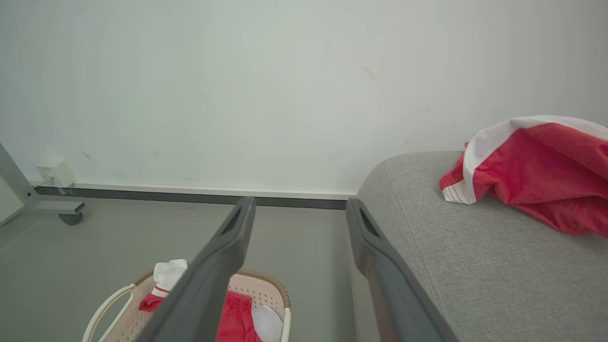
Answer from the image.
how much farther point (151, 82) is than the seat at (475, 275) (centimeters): 39.9
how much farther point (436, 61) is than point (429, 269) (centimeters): 28.9
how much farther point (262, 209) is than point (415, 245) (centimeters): 54.2
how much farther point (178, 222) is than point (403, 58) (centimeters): 23.4
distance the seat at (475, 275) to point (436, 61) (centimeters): 51.3
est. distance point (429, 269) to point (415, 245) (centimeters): 3.3
